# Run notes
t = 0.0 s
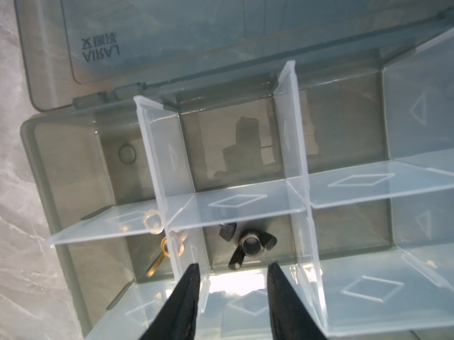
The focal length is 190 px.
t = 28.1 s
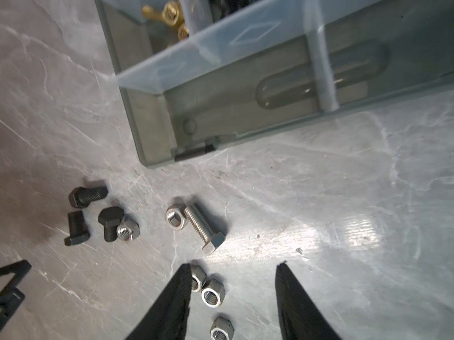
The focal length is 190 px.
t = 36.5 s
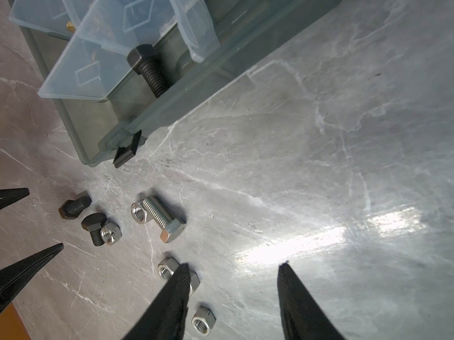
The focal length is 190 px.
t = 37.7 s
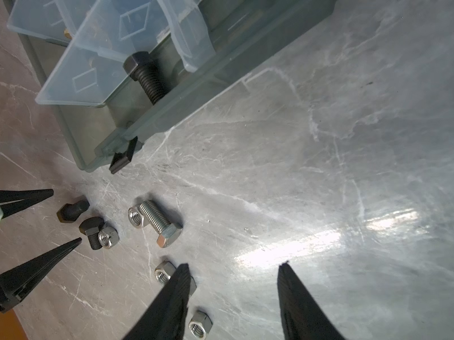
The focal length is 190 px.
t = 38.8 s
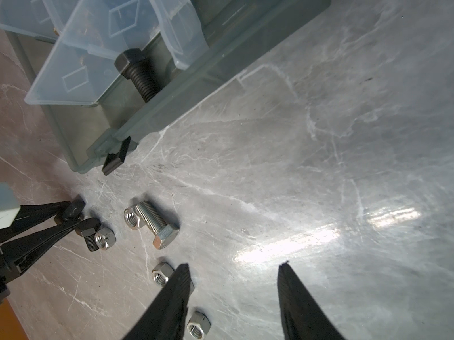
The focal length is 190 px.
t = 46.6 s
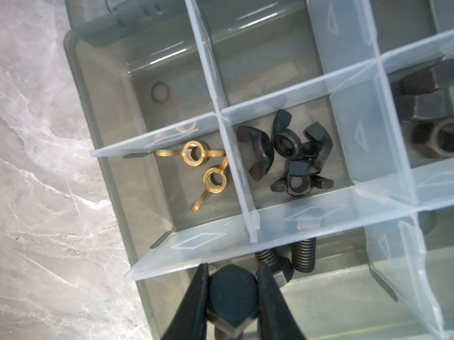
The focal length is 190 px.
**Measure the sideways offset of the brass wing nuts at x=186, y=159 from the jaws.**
3.6 centimetres to the left

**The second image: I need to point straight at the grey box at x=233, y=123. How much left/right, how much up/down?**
0.3 centimetres to the left; 4.1 centimetres up

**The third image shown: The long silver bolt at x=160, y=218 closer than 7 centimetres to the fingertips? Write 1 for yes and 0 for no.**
0

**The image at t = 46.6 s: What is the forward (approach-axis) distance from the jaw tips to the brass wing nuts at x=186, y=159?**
6.5 centimetres

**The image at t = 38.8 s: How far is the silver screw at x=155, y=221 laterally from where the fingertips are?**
8.3 centimetres to the left

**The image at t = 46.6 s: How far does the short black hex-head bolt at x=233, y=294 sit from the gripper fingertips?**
1.9 centimetres

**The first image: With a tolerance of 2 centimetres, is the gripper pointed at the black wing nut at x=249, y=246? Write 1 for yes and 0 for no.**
0

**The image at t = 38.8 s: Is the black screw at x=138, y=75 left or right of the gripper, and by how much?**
8.1 centimetres to the left

